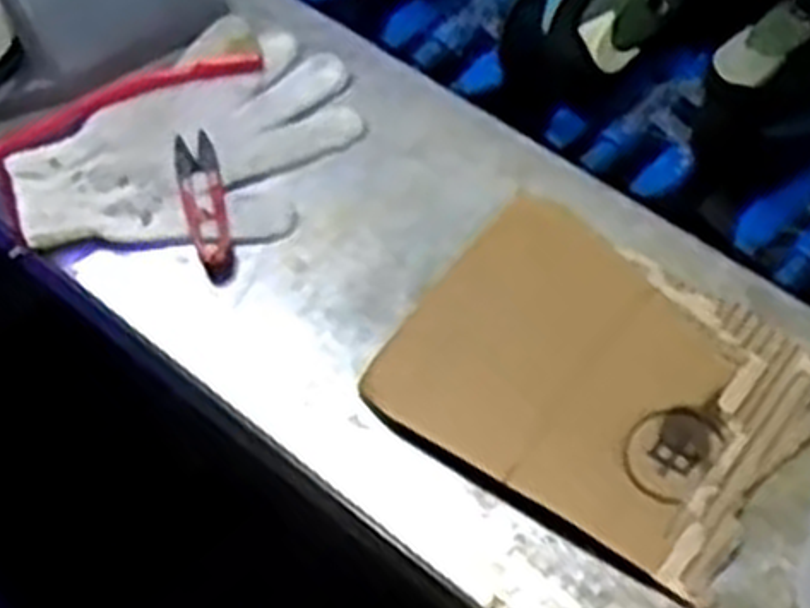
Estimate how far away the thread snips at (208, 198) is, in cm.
76.4
